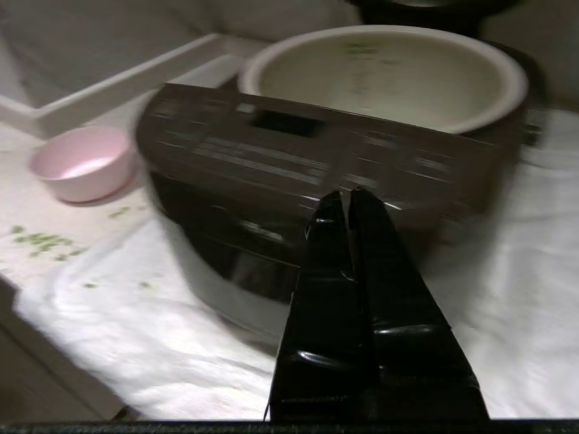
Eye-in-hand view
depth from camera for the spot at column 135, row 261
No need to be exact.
41 cm.
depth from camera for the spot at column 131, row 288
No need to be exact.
39 cm.
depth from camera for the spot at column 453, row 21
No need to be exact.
39 cm.
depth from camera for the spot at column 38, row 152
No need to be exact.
51 cm.
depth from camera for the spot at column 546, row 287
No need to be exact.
34 cm.
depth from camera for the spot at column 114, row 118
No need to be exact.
66 cm.
